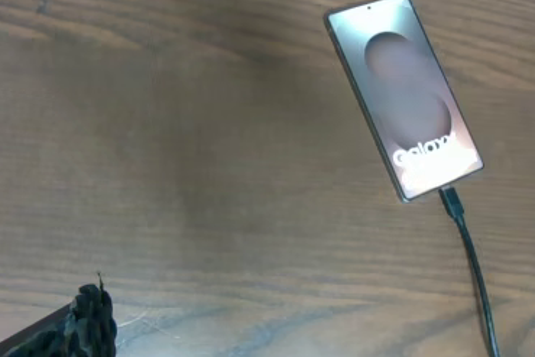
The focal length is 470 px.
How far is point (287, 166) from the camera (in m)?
0.345
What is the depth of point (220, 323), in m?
0.311
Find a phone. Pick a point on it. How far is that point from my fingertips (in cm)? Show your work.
Where the fingertips would meet: at (332, 330), depth: about 9.5 cm
Phone: at (405, 96), depth: about 37.3 cm
Ahead = object depth - fingertip depth = 37.3 - 9.5 = 27.8 cm
Right of the fingertips: about 5.5 cm
Down from the fingertips: about -8.7 cm
Straight-line distance = sqrt(ahead^2 + right^2 + down^2) = sqrt(27.8^2 + 5.5^2 + (-8.7)^2) = 29.6 cm
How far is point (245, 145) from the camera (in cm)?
34.1
